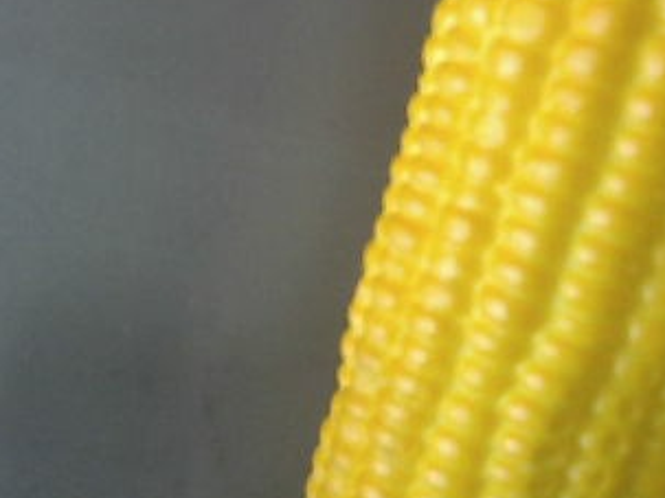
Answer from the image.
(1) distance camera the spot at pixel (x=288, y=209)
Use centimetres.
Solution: roughly 15.1 centimetres
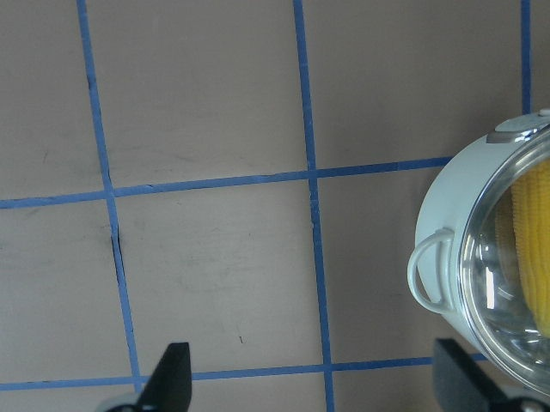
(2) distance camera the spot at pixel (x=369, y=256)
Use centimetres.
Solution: roughly 46.6 centimetres
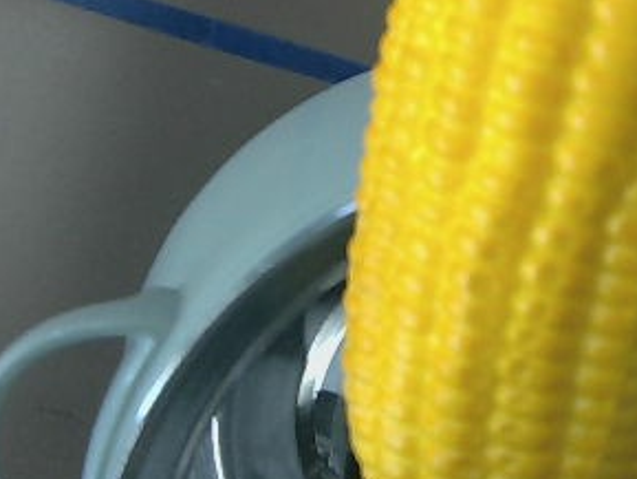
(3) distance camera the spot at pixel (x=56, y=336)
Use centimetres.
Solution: roughly 28.0 centimetres
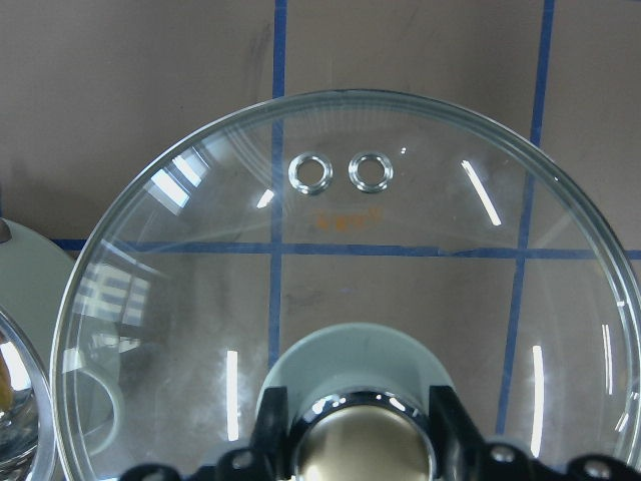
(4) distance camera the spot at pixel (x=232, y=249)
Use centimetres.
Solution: roughly 40.9 centimetres
